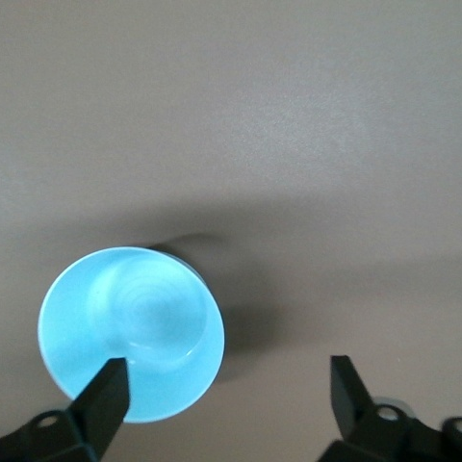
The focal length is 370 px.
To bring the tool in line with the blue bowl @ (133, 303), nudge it left.
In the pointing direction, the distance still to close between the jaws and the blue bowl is 4.6 in.
